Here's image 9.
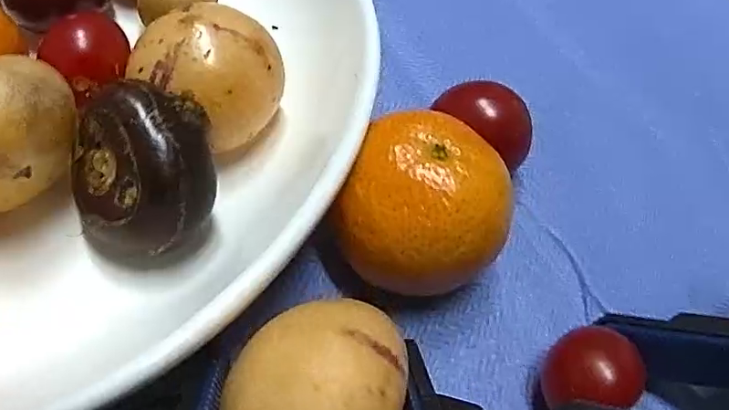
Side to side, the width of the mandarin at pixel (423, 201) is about 4.1 cm.
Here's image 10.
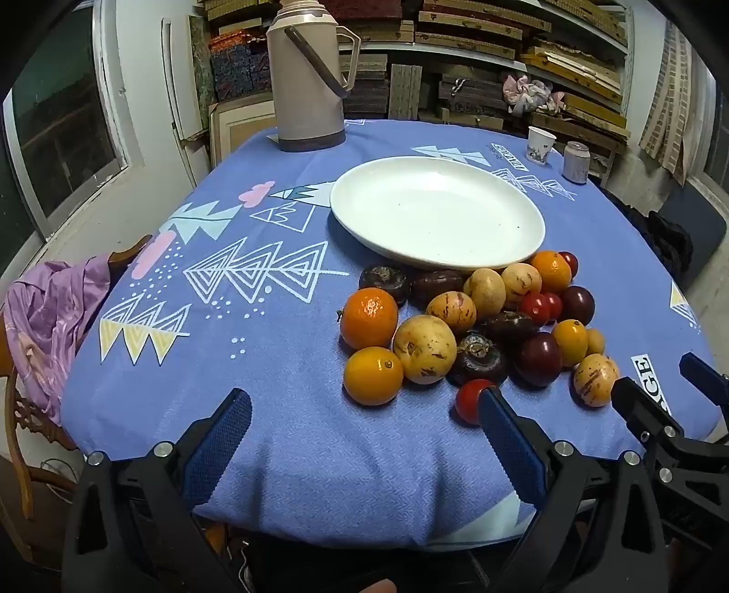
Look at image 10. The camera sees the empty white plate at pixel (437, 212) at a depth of 32.6 cm.
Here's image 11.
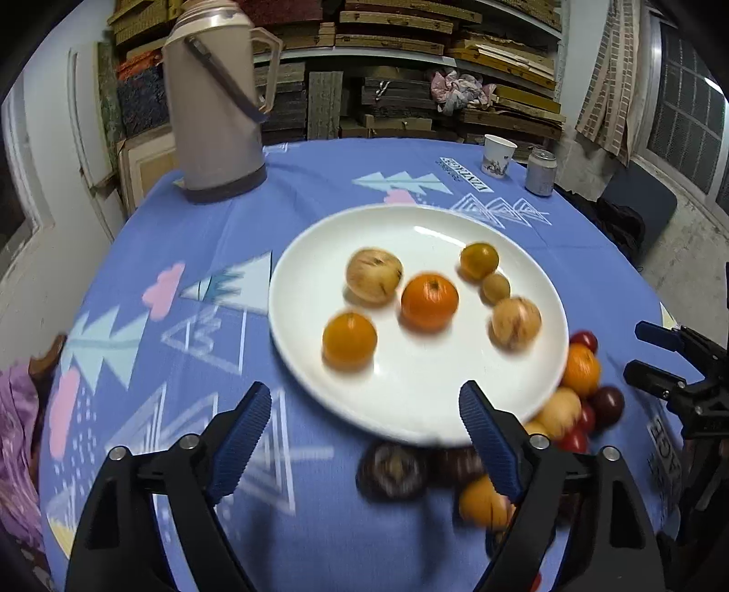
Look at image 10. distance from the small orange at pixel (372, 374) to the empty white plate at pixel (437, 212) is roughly 24.4 cm
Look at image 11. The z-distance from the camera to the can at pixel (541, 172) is 42.8 cm.
